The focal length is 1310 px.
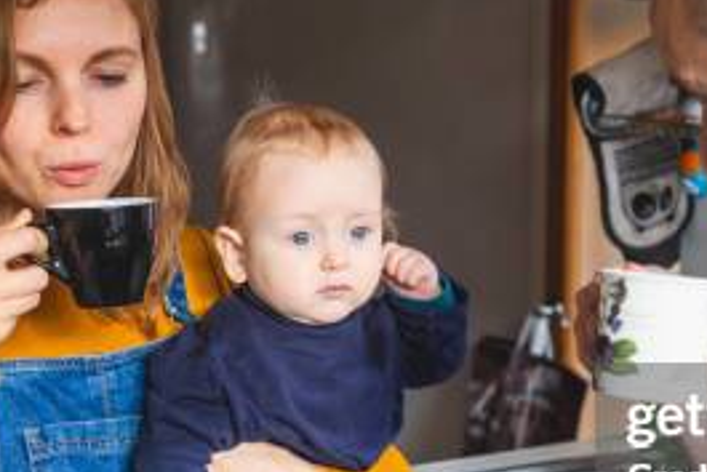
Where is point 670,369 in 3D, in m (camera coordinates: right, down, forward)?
(0.29, 0.12, 1.19)

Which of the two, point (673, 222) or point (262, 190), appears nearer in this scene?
point (262, 190)

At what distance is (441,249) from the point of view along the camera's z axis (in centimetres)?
357

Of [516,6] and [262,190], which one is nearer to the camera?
[262,190]

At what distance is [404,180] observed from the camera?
12.2ft

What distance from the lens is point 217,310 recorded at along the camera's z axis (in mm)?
1242

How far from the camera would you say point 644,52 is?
6.72 ft

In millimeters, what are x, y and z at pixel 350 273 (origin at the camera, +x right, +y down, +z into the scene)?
(-2, 36, 1246)

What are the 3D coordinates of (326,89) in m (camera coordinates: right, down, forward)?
(-0.08, -0.47, 4.22)

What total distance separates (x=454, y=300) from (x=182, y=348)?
300mm

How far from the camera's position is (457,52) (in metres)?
3.43

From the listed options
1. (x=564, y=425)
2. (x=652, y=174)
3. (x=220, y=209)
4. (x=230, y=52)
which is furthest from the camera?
(x=230, y=52)

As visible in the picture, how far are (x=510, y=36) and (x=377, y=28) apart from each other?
0.74m

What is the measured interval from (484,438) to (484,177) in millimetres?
866

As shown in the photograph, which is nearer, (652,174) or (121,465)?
(121,465)

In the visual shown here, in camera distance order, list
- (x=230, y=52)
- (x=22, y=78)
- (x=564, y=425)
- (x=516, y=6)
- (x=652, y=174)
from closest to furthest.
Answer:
(x=22, y=78) → (x=652, y=174) → (x=564, y=425) → (x=516, y=6) → (x=230, y=52)

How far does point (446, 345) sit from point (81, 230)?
0.46 meters

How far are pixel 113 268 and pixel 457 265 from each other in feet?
8.26

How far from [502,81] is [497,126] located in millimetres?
116

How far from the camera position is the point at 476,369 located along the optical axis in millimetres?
2871

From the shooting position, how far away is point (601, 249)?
2969mm

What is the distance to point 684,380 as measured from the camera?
3.93 feet

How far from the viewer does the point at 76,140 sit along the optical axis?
3.60 ft
